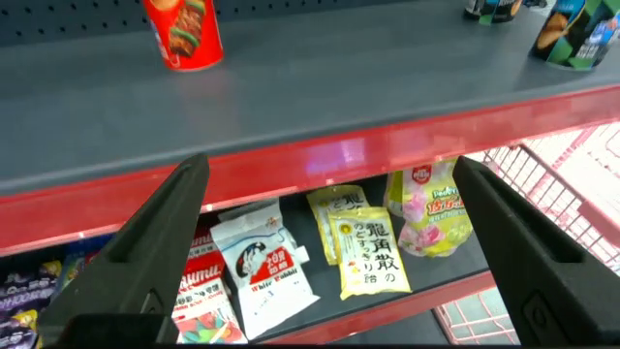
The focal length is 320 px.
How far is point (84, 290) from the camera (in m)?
0.068
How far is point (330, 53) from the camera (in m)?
0.369
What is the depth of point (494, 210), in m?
0.102
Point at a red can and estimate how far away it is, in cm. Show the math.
Position in the image: (184, 23)
Edges: (156, 38), (216, 25)
Apparent size = sqrt((216 - 156)**2 + (38 - 25)**2) = 61 px
True size ~ 6.3 cm
Depth = focal length * true size / apparent size = 320 * 6.3 / 61 = 33.0 cm
